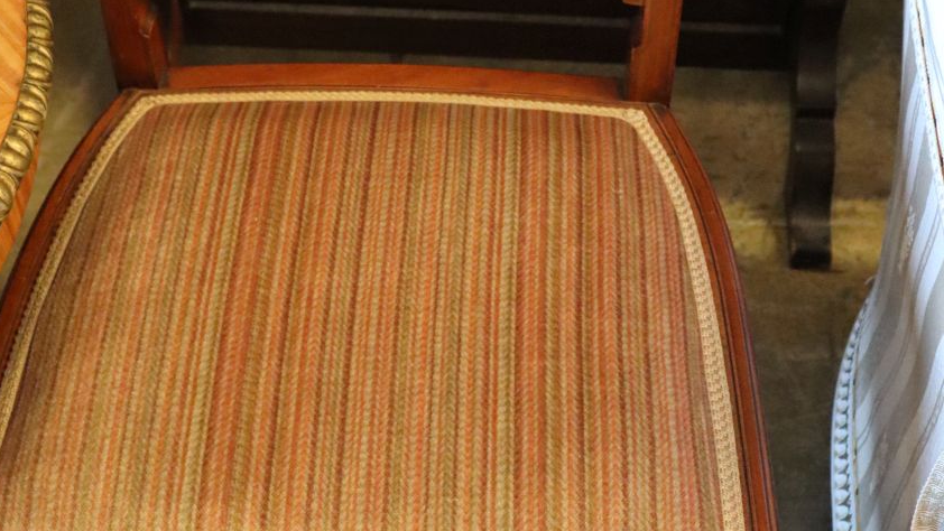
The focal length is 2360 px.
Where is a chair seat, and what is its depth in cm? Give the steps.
Position in the image: (370, 365)
Endpoints: (7, 365), (725, 365)
Apparent size = 725 − 7 = 718 px
True size ≈ 42.6 cm
Depth = focal length × true size ÷ apparent size = 2360 × 42.6 ÷ 718 = 140.0 cm
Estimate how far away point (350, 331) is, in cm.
141.9
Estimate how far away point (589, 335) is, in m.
1.411
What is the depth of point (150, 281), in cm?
144.8
